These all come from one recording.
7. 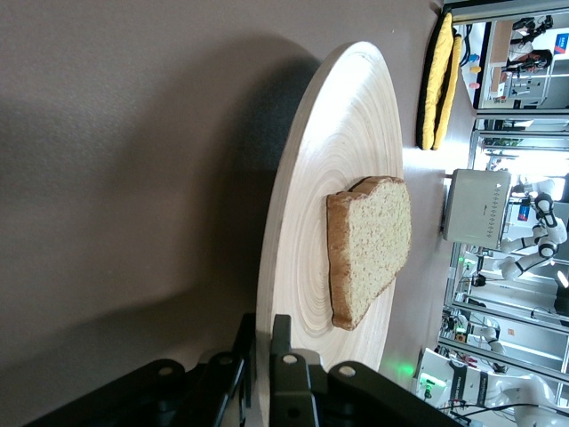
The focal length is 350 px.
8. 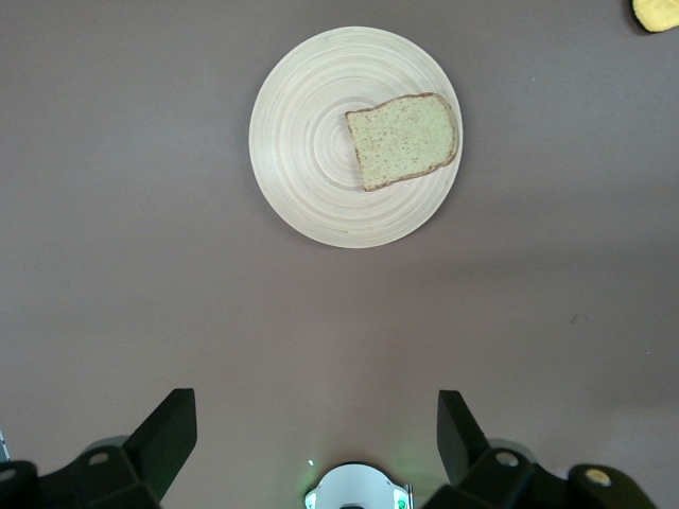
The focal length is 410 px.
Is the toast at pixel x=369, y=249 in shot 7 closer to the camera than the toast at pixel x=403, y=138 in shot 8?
Yes.
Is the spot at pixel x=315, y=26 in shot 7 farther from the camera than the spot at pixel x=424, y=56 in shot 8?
No.
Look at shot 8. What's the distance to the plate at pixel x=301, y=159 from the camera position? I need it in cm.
About 61.0 centimetres.
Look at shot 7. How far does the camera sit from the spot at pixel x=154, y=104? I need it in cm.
About 14.5 centimetres.
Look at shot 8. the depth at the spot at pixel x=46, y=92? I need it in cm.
About 61.6 centimetres.
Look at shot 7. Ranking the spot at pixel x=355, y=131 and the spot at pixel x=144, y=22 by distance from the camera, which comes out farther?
The spot at pixel x=355, y=131.
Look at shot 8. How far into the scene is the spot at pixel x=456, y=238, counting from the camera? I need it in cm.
About 64.3 centimetres.
